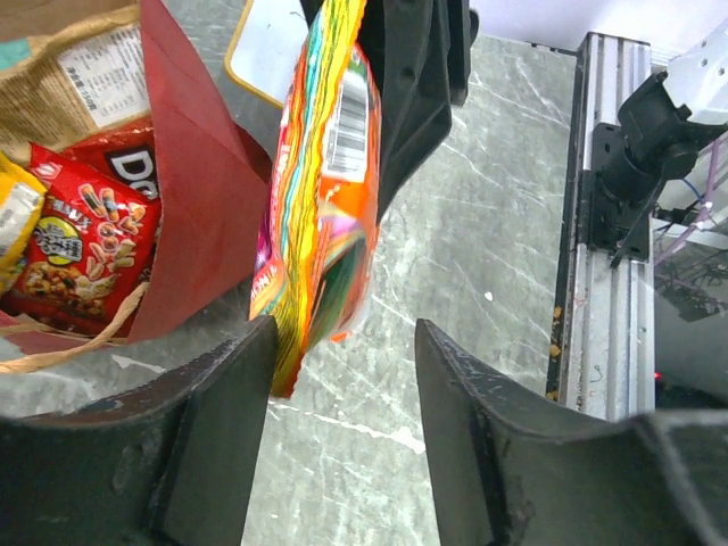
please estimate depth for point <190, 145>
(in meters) The camera is 0.288 m from point <190, 145>.
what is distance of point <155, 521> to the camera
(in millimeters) Around 71 mm.
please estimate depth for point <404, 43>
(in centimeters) Its depth is about 19.5 cm.
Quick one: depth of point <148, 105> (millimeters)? Point <148, 105> sits about 371 mm away.
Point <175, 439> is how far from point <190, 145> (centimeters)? They're about 25.4 cm apart.
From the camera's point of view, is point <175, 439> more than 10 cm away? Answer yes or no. no
